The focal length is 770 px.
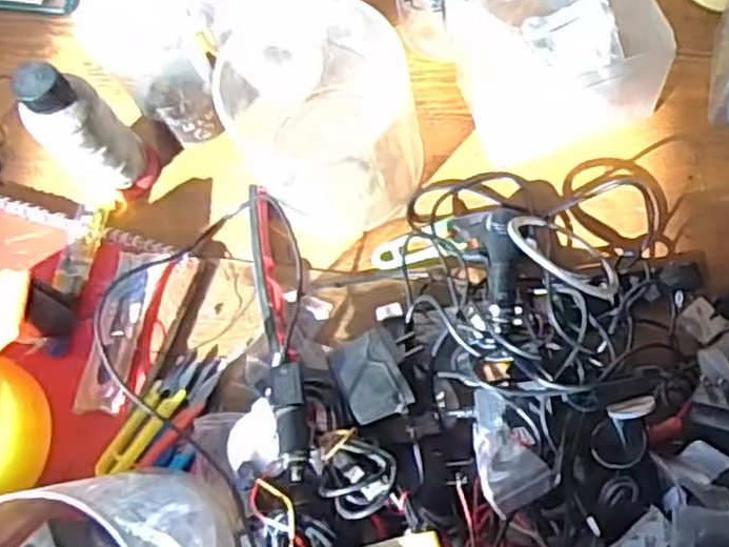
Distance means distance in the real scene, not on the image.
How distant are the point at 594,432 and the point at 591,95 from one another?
0.254 metres

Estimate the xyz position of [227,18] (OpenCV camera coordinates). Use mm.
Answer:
(-94, -184, 571)

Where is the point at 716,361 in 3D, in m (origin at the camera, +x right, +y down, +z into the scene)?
(0.220, 0.055, 0.453)

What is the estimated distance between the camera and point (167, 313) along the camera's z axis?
573 mm

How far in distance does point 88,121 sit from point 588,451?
394mm

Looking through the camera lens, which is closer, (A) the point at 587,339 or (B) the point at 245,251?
(A) the point at 587,339

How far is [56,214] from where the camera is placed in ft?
2.032

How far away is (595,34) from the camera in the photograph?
541 mm

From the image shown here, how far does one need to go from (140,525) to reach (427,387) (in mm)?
192

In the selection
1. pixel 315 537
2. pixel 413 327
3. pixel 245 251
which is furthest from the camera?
pixel 245 251

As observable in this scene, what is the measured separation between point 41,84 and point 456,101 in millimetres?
289

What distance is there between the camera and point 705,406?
1.472ft

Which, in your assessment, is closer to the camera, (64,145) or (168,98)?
(64,145)

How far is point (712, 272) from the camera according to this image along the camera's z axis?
53.1 centimetres

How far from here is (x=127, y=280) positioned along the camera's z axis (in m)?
0.568

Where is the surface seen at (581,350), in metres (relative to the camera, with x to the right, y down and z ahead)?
(0.142, 0.050, 0.485)

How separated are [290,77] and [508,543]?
37.7 centimetres

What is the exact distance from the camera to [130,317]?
0.565 metres

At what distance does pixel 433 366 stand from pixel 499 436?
7.0 centimetres

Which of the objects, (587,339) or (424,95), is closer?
(587,339)

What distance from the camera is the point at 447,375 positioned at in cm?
50.8

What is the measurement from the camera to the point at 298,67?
1.999 feet

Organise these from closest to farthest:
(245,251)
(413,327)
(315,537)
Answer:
1. (315,537)
2. (413,327)
3. (245,251)
